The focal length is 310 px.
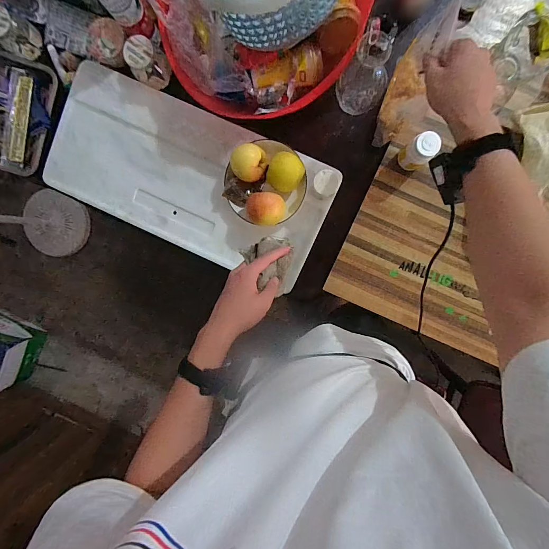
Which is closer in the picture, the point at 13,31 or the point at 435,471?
the point at 435,471

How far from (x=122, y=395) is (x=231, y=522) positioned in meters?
1.663

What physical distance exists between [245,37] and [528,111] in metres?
0.557

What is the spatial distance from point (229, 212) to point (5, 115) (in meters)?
0.547

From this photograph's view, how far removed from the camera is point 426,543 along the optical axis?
18.5cm

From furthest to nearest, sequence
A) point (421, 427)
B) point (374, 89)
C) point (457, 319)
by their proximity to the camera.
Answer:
point (457, 319) > point (374, 89) > point (421, 427)

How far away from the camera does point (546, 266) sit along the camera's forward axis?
0.998 feet

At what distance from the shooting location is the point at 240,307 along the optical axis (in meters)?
0.442

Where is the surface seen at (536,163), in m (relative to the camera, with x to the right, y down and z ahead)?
(0.478, -0.203, 0.560)

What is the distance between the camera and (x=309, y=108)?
29.24 inches

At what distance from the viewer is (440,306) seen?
0.686 meters

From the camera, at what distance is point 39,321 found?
5.402 feet

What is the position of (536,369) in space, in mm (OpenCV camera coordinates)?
(200, 73, 235)

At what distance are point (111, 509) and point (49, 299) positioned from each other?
1.728 m

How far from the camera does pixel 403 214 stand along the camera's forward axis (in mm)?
671

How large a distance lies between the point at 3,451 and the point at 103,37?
1670 millimetres

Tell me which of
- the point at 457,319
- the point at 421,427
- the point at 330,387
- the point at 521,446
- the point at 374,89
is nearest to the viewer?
the point at 521,446

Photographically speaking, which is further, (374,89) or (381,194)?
(381,194)

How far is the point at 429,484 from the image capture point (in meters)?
0.219

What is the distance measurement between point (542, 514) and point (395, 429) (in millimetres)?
125

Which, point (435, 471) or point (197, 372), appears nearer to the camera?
point (435, 471)

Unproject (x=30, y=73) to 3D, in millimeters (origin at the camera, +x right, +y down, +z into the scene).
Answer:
(-555, -457, 699)

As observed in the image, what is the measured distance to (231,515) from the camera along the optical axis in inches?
9.48
